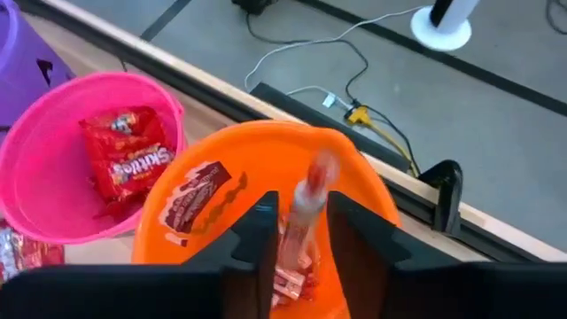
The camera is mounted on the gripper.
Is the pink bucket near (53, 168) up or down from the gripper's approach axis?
Down.
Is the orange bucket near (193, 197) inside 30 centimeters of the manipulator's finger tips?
Yep.
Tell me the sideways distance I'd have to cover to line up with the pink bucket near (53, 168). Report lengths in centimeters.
22.0 centimeters left.
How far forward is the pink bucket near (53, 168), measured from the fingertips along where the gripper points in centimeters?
~14.6 centimeters.
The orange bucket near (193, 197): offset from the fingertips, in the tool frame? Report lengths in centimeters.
7.9 centimeters left / 5.0 centimeters down / 10.1 centimeters forward.
